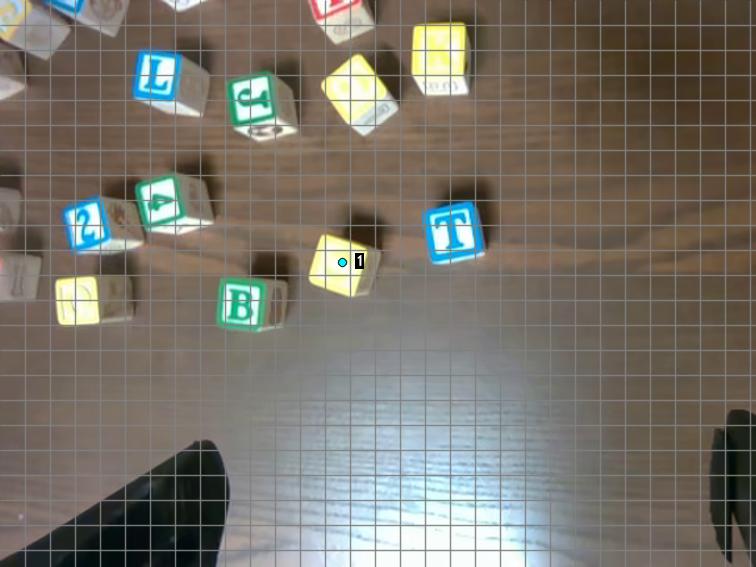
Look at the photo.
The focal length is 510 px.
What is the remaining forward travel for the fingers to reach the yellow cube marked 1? about 8 inches
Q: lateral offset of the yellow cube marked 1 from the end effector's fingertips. 3 inches to the left
